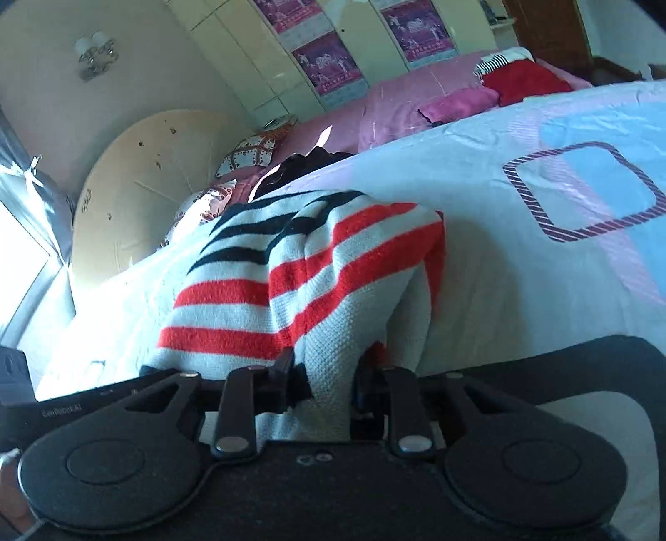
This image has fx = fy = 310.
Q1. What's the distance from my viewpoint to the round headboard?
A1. 4 feet.

